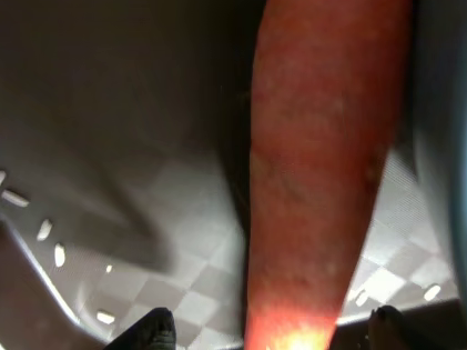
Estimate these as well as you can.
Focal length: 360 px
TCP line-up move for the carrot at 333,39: Right 1.1 cm, up 6.9 cm
